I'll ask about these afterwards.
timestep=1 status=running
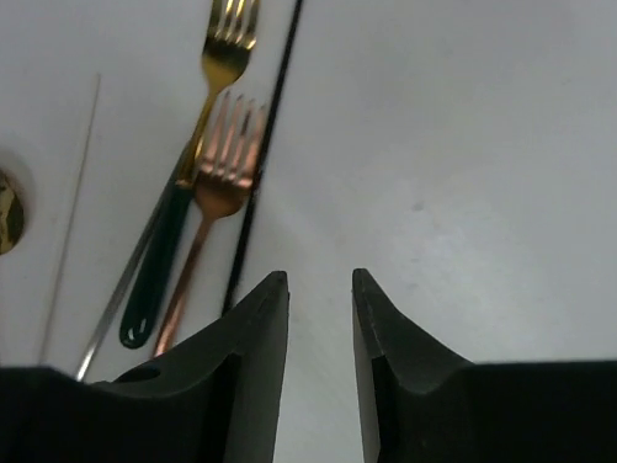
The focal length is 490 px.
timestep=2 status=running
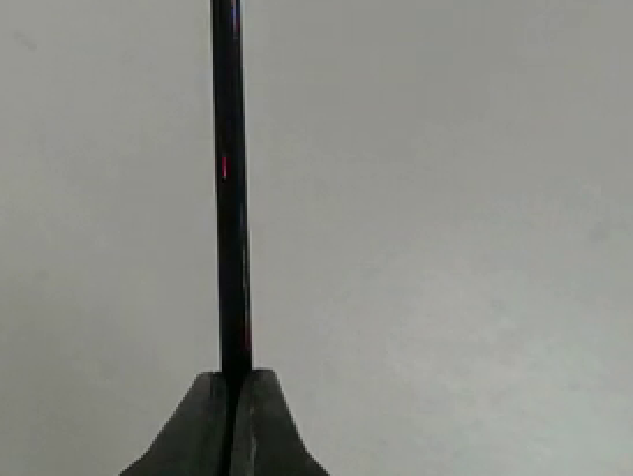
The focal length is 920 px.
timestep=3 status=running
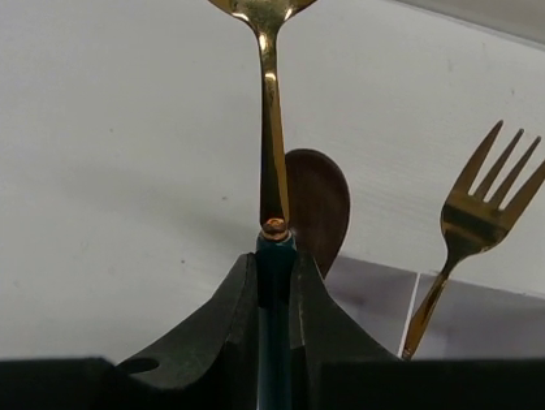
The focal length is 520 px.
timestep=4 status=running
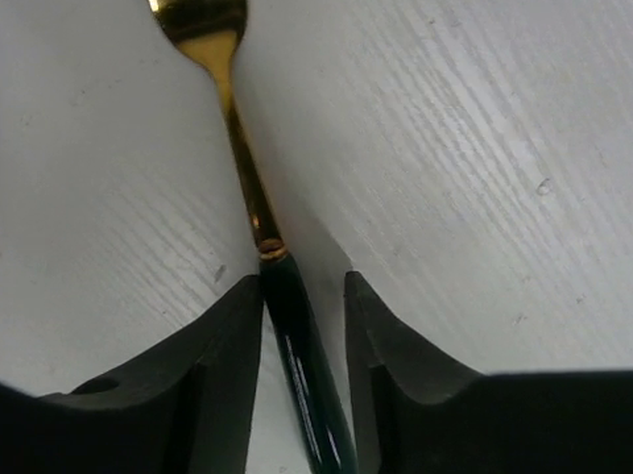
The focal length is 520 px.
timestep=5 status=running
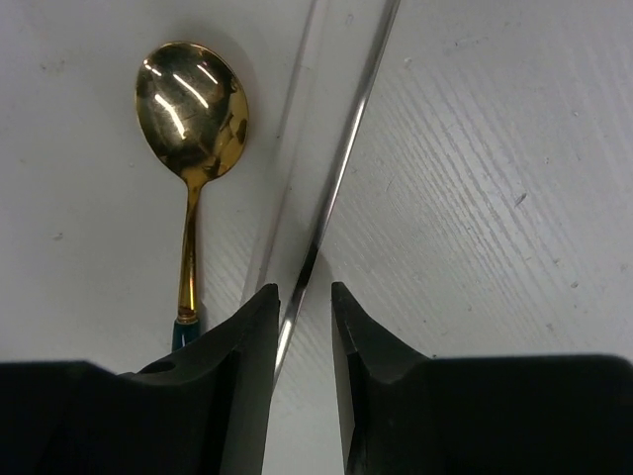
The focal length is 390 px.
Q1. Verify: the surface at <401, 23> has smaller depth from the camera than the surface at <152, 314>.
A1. yes

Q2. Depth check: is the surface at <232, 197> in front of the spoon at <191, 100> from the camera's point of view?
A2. no

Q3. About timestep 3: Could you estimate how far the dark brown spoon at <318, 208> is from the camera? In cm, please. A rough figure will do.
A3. About 19 cm from the camera.

